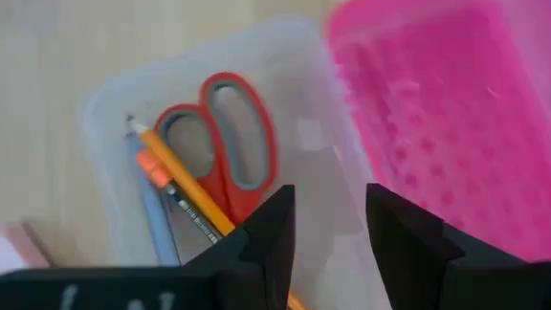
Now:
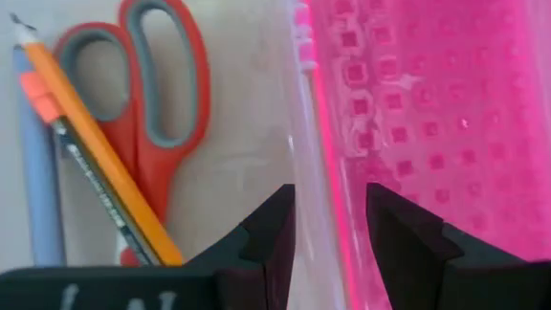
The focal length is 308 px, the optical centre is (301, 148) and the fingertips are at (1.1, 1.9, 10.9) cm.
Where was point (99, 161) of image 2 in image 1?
[201, 208]
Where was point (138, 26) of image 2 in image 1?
[215, 102]
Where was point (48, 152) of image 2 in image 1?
[162, 209]
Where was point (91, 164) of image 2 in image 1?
[196, 212]
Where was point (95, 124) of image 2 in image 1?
[195, 181]
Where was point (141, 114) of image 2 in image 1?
[226, 167]
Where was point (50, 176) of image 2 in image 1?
[167, 228]
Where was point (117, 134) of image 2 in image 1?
[211, 186]
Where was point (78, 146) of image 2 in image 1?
[186, 200]
